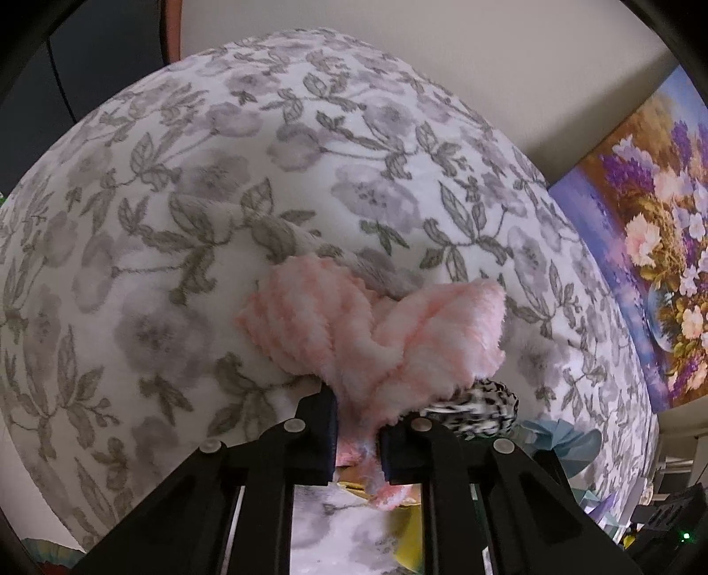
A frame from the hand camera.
point x=162, y=478 observed depth (mm)	111
point x=438, y=303 camera depth (mm)	119
range point x=330, y=536 to point x=162, y=478 (mm)	112
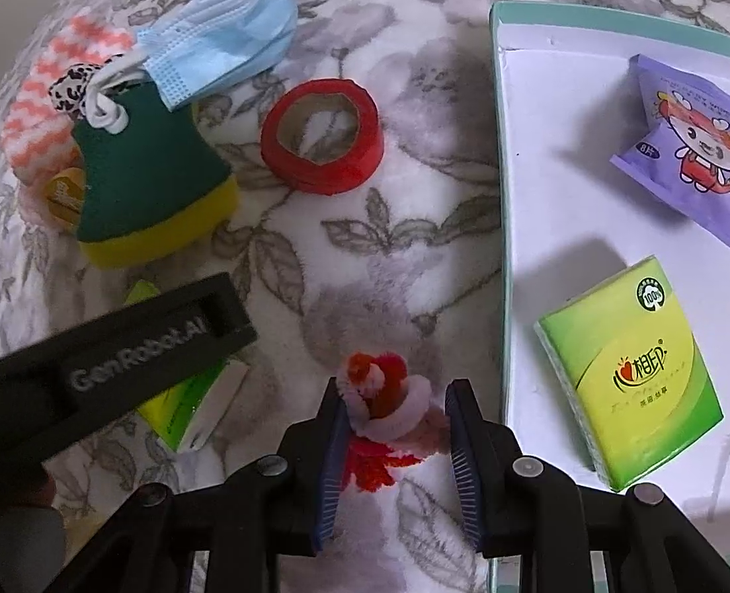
point x=55, y=230 observed depth (mm)	225
point x=505, y=270 camera depth (mm)	124
range point x=55, y=230 to point x=106, y=455 (mm)	160
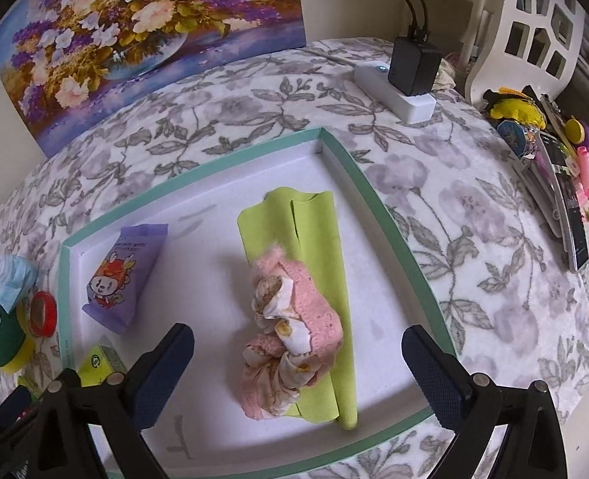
point x=203, y=116 observed depth (mm)	278
point x=246, y=320 camera depth (mm)	166
range point x=246, y=320 to point x=261, y=162 (mm)	135
